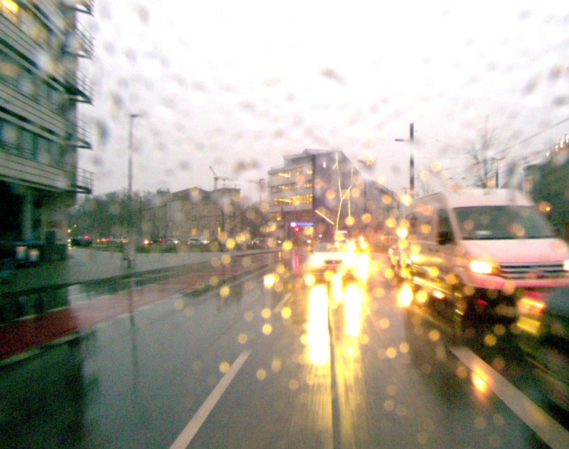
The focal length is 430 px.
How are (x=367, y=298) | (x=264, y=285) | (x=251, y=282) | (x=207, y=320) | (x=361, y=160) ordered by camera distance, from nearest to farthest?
(x=207, y=320) → (x=367, y=298) → (x=264, y=285) → (x=251, y=282) → (x=361, y=160)

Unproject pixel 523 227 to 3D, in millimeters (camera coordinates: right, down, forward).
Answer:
(5095, 68, 8510)

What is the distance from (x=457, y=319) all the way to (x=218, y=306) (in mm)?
5767

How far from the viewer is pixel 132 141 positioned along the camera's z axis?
2526cm

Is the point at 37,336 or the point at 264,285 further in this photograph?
the point at 264,285

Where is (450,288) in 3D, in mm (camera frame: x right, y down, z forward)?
(3153, 1203, 7677)

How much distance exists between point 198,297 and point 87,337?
4643 millimetres

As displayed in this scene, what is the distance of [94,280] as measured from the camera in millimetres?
18278

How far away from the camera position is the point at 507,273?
21.6 feet

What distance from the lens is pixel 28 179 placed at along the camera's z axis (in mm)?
24040

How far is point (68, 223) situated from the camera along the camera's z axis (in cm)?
3192

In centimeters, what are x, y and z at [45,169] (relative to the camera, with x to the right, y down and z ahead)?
(-1326, -303, 2570)

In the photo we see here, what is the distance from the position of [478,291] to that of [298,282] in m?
8.72

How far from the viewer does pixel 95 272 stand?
850 inches

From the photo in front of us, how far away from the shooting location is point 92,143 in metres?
32.3

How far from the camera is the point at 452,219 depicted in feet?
26.3

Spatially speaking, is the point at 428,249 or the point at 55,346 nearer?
the point at 55,346

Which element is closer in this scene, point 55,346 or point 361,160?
point 55,346

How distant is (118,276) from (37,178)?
346 inches

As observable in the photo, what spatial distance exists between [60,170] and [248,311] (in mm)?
22199

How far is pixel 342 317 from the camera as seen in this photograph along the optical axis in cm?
859

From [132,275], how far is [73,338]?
43.5ft

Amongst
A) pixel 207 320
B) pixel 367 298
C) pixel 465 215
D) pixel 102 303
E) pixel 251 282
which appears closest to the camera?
pixel 465 215
